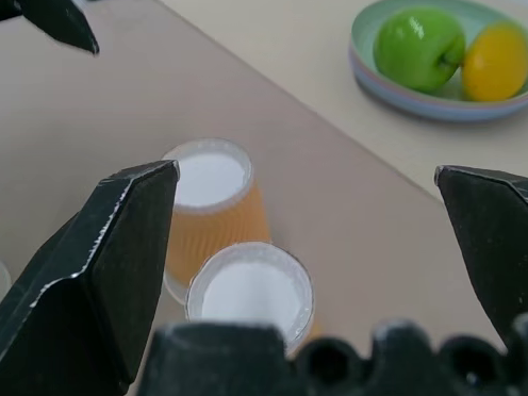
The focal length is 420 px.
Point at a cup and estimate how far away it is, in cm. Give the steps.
Position in the image: (251, 282)
Edge pixels: (199, 271), (313, 309)
Span in pixels = √((313 − 199)² + (309 − 271)²) = 120 px
Physical span ≈ 5.0 cm
Depth = focal length × physical span / span in pixels = 420 × 5.0 / 120 = 17.5 cm
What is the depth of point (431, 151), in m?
0.37
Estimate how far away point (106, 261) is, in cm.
6.2
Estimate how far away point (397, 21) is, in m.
0.37
